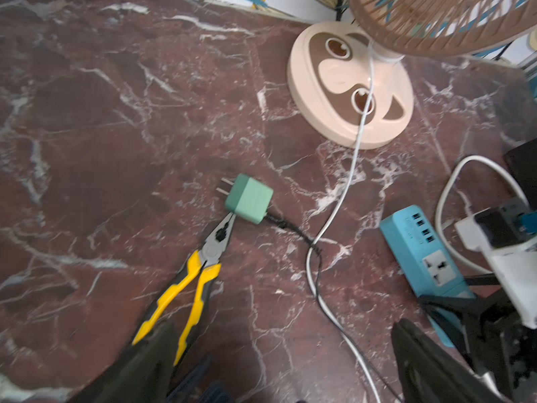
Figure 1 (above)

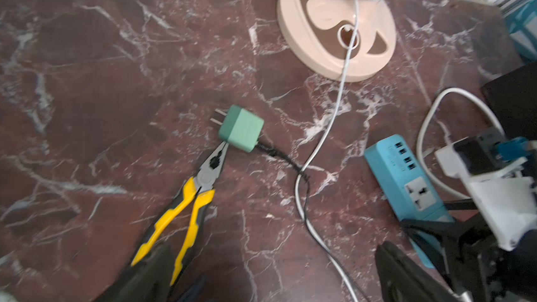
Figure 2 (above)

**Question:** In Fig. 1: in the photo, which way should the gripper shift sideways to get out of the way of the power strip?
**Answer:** Left

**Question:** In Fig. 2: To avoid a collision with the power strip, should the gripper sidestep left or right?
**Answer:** Left

